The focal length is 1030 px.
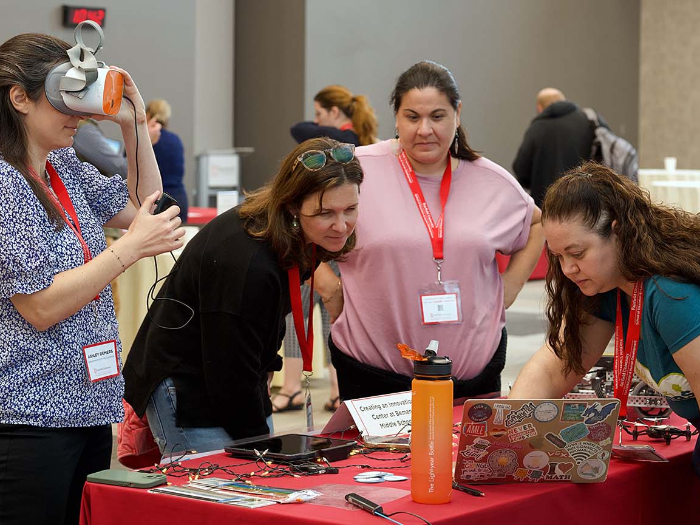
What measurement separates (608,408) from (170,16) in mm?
6837

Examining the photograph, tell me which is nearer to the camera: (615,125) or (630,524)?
(630,524)

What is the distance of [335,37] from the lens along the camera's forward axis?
368 inches

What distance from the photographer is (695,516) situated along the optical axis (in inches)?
81.9

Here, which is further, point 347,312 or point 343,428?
point 347,312

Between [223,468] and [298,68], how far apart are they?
7.64 m

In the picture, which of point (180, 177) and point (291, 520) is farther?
point (180, 177)

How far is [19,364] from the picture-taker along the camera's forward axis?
5.73ft

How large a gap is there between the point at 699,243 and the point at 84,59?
3.64ft

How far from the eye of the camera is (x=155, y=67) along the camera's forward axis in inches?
313

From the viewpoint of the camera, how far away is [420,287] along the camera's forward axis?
7.93 feet

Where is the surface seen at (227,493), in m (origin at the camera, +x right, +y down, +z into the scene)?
(-0.20, 0.37, 1.65)

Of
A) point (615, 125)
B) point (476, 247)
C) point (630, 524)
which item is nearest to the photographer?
point (630, 524)

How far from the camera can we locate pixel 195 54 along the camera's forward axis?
8887mm

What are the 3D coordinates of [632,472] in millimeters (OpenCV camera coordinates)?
(517, 385, 1877)

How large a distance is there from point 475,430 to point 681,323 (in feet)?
1.27

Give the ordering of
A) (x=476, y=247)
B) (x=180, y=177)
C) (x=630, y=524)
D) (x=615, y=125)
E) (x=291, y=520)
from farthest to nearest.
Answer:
(x=615, y=125), (x=180, y=177), (x=476, y=247), (x=630, y=524), (x=291, y=520)

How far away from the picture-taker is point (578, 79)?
12227 millimetres

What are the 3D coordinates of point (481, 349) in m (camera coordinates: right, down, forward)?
(0.32, 0.21, 2.46)

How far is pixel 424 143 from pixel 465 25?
8.46 metres

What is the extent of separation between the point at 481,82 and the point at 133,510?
964cm

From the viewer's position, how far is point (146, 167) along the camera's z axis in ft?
6.83

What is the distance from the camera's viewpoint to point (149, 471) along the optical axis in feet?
5.89
